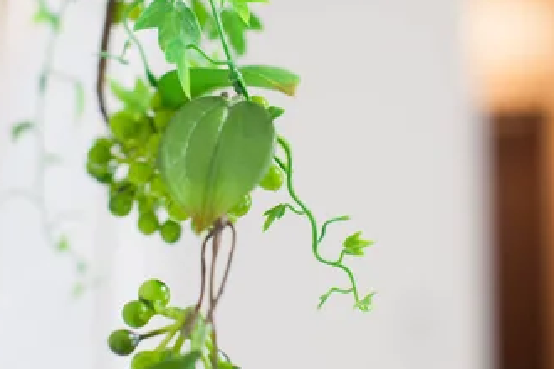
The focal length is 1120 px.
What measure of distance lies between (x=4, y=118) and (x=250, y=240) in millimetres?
1071

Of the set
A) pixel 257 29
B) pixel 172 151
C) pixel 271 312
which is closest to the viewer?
pixel 172 151

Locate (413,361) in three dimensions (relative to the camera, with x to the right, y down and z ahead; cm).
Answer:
(29, 38, 243)

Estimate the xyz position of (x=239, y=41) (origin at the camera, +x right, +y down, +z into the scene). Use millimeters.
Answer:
(-26, -101, 779)

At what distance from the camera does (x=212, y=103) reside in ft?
1.99

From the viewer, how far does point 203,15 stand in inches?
30.0

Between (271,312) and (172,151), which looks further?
(271,312)

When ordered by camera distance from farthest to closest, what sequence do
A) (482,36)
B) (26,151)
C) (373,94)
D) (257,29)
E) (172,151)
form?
(482,36)
(373,94)
(26,151)
(257,29)
(172,151)

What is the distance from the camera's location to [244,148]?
1.91ft

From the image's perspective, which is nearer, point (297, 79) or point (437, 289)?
point (297, 79)

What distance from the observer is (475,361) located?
2.47 metres

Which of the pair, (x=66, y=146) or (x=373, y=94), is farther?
(x=373, y=94)

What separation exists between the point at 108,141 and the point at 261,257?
31.0 inches

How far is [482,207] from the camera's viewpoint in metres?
2.50

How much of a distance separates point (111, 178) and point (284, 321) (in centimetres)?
116

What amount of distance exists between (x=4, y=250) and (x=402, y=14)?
1679mm

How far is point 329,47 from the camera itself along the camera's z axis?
237 cm

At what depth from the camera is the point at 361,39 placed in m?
2.39

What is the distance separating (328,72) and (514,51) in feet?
8.39

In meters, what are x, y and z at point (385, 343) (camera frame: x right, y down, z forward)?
(0.23, 0.34, 2.39)

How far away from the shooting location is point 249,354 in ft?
5.67

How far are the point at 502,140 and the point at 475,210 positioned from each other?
9.07 feet

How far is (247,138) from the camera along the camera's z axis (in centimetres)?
58
